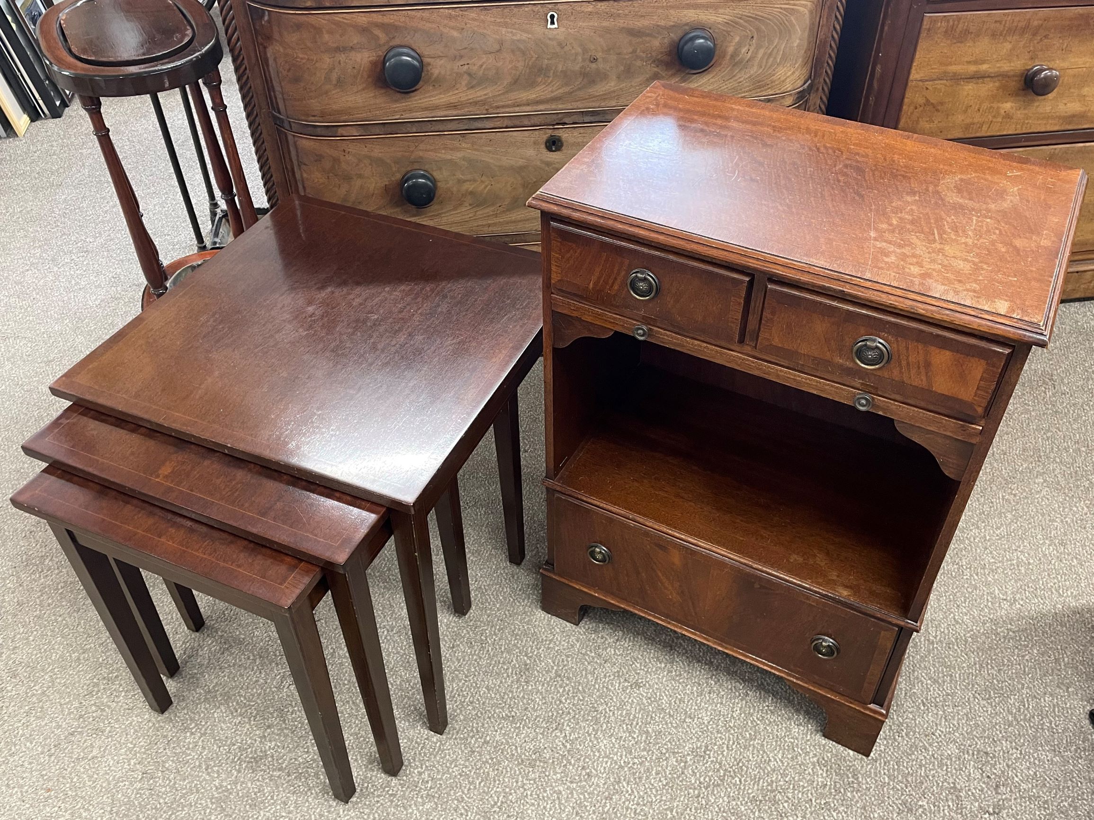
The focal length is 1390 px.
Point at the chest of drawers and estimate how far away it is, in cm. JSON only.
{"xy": [782, 373], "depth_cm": 149.4}
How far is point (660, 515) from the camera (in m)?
1.734
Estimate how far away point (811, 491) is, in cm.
175.1
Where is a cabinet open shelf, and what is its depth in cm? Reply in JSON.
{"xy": [768, 486], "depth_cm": 176.1}
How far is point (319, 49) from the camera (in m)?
1.859
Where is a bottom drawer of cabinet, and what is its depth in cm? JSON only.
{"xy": [719, 600], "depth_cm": 175.2}
